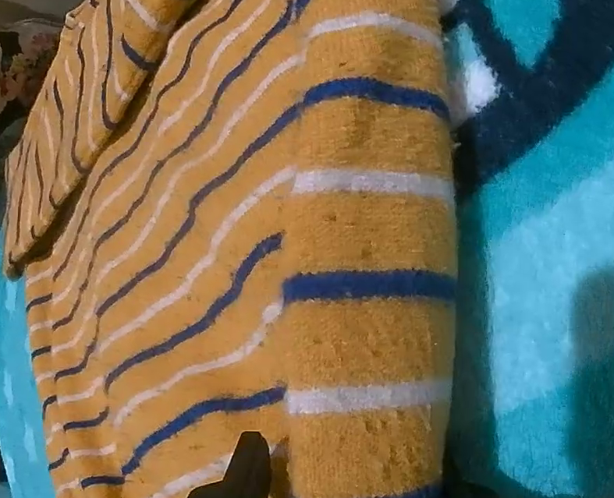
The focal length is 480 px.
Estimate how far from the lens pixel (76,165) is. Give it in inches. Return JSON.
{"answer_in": 10.9}
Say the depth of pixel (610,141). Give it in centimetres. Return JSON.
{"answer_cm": 8.6}
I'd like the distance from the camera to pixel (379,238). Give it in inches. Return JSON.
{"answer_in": 4.0}
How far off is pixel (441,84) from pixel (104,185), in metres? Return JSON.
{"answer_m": 0.207}
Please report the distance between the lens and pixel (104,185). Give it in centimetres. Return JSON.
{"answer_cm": 25.6}
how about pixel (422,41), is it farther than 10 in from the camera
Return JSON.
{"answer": false}
